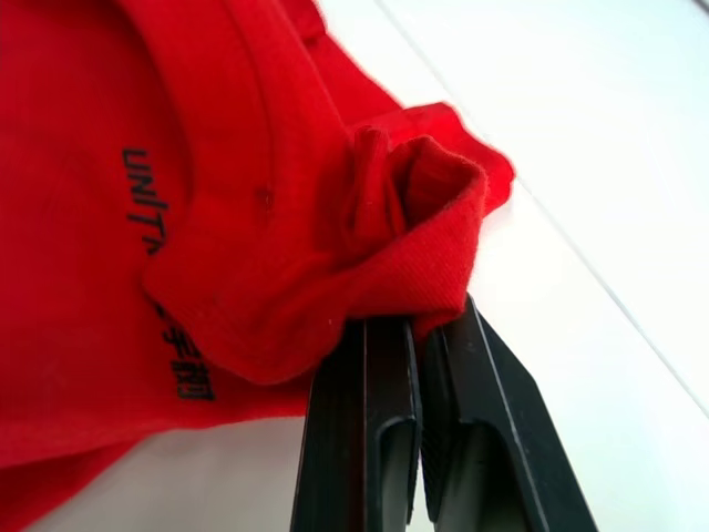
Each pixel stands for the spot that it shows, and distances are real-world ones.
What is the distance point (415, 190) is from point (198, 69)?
0.07 meters

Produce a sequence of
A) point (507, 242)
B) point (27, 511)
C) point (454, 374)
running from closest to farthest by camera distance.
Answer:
1. point (454, 374)
2. point (27, 511)
3. point (507, 242)

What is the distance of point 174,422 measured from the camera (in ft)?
0.28

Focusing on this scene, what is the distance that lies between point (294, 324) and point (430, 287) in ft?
0.08

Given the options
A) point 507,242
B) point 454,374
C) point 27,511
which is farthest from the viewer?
point 507,242

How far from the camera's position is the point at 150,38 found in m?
0.12

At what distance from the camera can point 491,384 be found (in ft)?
0.20

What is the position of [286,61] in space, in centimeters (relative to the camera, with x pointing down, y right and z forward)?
(-5.2, -1.7, 11.1)

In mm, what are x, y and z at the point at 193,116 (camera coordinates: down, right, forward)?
(-38, -42, 113)

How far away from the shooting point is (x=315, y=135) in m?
0.10

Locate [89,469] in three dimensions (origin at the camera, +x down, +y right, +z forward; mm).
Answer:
(42, -54, 87)

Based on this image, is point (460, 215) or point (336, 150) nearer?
point (460, 215)

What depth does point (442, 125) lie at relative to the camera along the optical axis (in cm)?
17.2

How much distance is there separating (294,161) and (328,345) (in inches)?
2.06

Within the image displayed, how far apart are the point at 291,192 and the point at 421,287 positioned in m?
0.04

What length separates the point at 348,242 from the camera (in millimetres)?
86

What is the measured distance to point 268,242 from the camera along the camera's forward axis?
0.296 ft

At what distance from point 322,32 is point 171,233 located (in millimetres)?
116

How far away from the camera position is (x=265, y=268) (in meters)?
0.09

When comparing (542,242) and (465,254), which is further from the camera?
(542,242)

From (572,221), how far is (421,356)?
15.3 centimetres

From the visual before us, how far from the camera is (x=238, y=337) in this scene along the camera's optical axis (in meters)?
0.08

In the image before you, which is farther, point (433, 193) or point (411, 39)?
point (411, 39)
